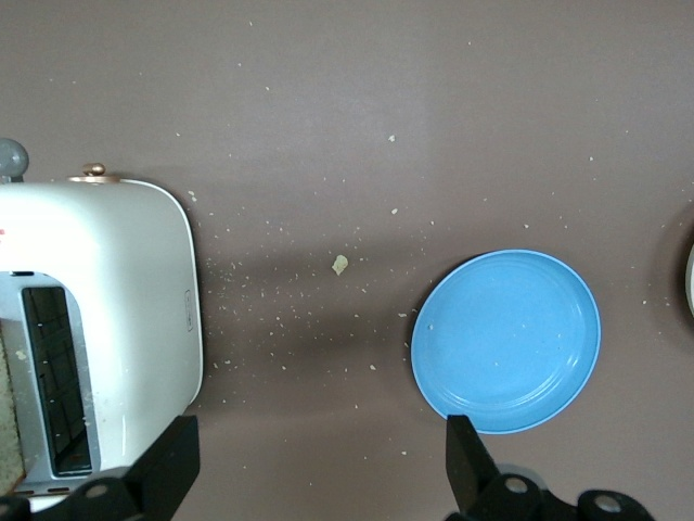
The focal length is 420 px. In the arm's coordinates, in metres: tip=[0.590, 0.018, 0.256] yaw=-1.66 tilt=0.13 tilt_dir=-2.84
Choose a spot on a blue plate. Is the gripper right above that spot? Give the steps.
Blue plate: at (506, 340)
Where the gripper would land: (327, 272)
Gap right in the image: about 0.188 m
Gap up in the image: about -0.080 m
Image right, in the arm's axes = (cos(yaw), sin(yaw)) = (cos(-1.66), sin(-1.66)) = (-0.089, -0.996)
Image up, in the arm's axes = (-sin(yaw), cos(yaw)) = (0.996, -0.089)
Move = gap right * image right + gap up * image up = 0.188 * (-0.089, -0.996) + (-0.080) * (0.996, -0.089) = (-0.096, -0.180) m
Target = tip + move = (0.590, 0.018) + (-0.096, -0.180) = (0.494, -0.162) m
Length of the move = sqrt((-0.096)^2 + (-0.180)^2) = 0.204 m
Lined up (within 0.02 m)? 0.204 >= 0.02, so no
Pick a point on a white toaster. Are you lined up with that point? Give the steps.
White toaster: at (110, 315)
Where the gripper would land: (327, 272)
Gap right in the image: about -0.133 m
Gap up in the image: about 0.014 m (as if seen from straight overhead; perspective puts the point's pixel below the landing spot)
Image right, in the arm's axes = (cos(yaw), sin(yaw)) = (cos(-1.66), sin(-1.66)) = (-0.089, -0.996)
Image up, in the arm's axes = (-sin(yaw), cos(yaw)) = (0.996, -0.089)
Move = gap right * image right + gap up * image up = -0.133 * (-0.089, -0.996) + 0.014 * (0.996, -0.089) = (0.026, 0.131) m
Target = tip + move = (0.590, 0.018) + (0.026, 0.131) = (0.616, 0.149) m
Length of the move = sqrt(0.026^2 + 0.131^2) = 0.134 m
Lined up (within 0.02 m)? 0.134 >= 0.02, so no
